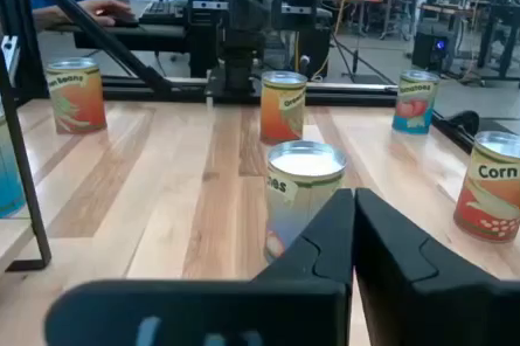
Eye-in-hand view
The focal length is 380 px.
<question>What is the length of the orange-labelled can at column 73, row 74 at its widest or tallest, whichever is longer?
A) 18.5cm
B) 10.8cm</question>
<answer>B)</answer>
<question>distance the orange-labelled can at column 73, row 74 and the mid-table can at column 418, row 81
A) 51.7cm
B) 16.8cm
C) 29.5cm</question>
<answer>A)</answer>
<question>How far is the mid-table can at column 418, row 81 from where the picture was taken?
A) 229.7cm
B) 63.2cm
C) 33.1cm
D) 120.5cm</question>
<answer>B)</answer>
